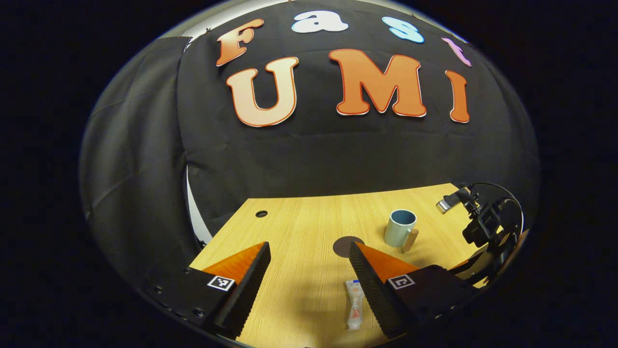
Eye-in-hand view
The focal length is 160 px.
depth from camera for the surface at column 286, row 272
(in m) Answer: Close to 0.292m.
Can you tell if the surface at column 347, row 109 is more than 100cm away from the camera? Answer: no
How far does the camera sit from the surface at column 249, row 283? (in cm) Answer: It's about 7.3cm away.
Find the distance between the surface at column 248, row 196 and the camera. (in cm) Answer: About 74.6cm.
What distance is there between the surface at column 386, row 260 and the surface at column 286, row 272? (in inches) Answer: Somewhere around 11.3in.
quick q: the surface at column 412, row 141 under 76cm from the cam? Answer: yes
